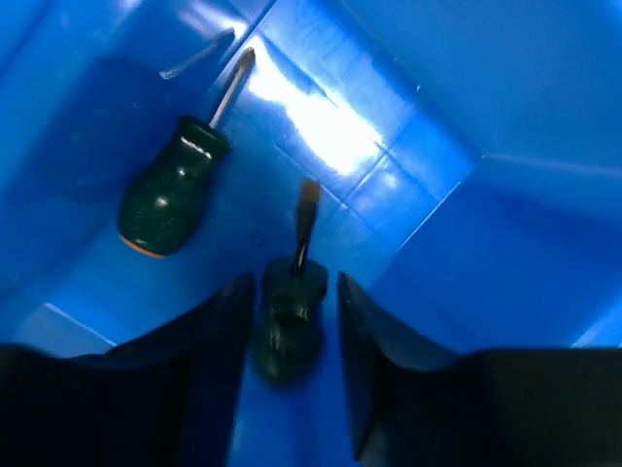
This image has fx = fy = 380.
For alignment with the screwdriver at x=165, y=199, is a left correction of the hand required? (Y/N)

Y.

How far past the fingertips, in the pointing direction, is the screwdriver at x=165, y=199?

2.9 cm.

